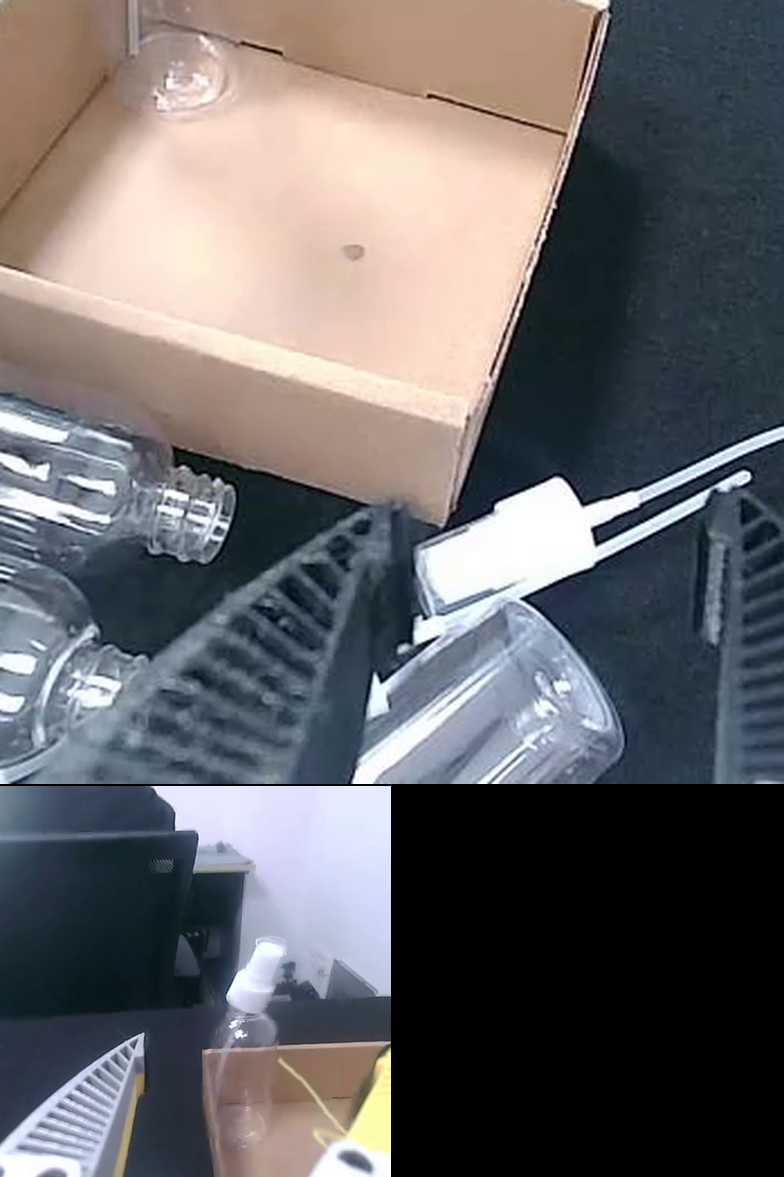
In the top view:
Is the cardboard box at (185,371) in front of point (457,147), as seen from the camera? yes
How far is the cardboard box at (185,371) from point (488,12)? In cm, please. 14.0
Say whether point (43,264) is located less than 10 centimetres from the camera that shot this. no
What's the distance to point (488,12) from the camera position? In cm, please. 28.6
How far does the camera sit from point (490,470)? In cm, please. 25.8
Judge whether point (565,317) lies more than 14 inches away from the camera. no
